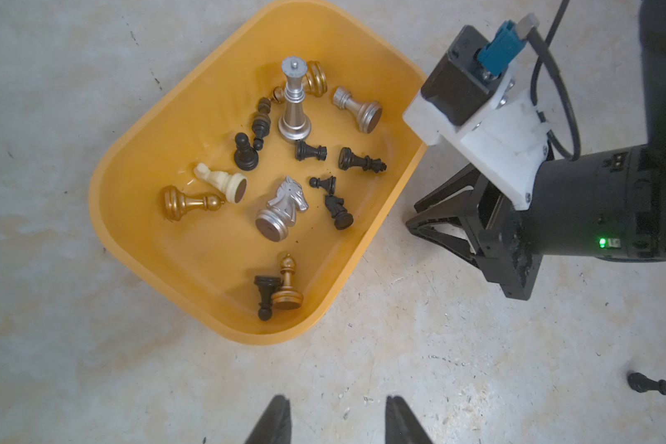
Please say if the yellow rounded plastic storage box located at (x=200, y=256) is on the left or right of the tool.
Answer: left
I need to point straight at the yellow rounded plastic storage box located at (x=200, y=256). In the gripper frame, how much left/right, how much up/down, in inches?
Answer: 4 inches to the left / 1 inch down
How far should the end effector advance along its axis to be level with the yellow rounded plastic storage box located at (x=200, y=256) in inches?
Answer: 5 inches
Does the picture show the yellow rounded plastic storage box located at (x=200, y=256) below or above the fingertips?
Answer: above
